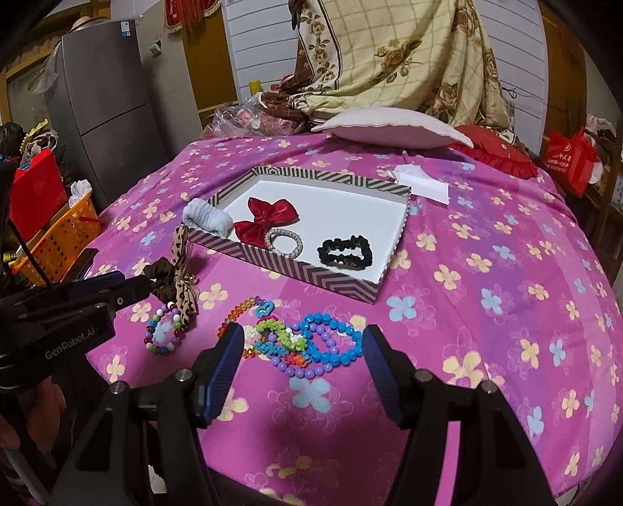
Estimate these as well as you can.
Point <461, 189> is how far from the camera? No need to be exact. Reply in plain English.

The camera is separated from point <461, 189> by 17 inches.

Point <281, 151> is how far from the camera? No need to be exact. Reply in plain English.

The camera is separated from point <281, 151> by 26 inches.

Point <455, 340> is how far from the camera? No need to be exact. Reply in plain English.

The camera is separated from point <455, 340> by 8 inches.

Point <308, 194> is how far from the camera? No need to be exact. Reply in plain English.

The camera is separated from point <308, 194> by 17 inches.

Point <360, 462> is how far from the camera? No need to be exact. Reply in plain English.

The camera is separated from point <360, 462> by 6 inches.

Point <181, 241> is how far from the camera? No need to be exact. Reply in plain English.

The camera is separated from point <181, 241> by 11 inches.

